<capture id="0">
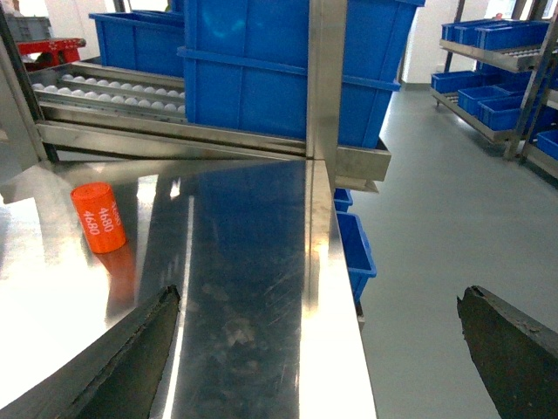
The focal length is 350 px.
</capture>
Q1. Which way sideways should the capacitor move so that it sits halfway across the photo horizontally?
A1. right

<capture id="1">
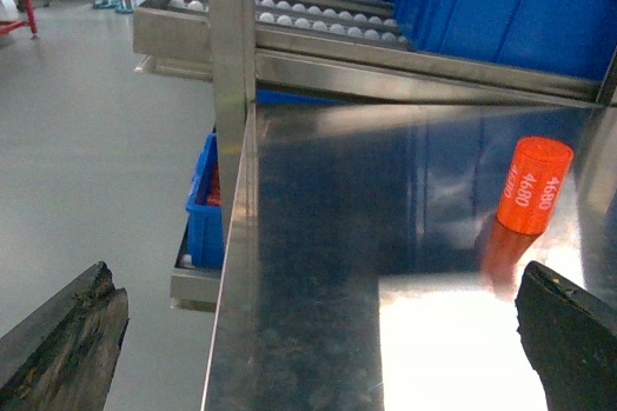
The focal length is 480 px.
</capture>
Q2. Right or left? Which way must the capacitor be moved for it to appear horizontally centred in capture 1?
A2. left

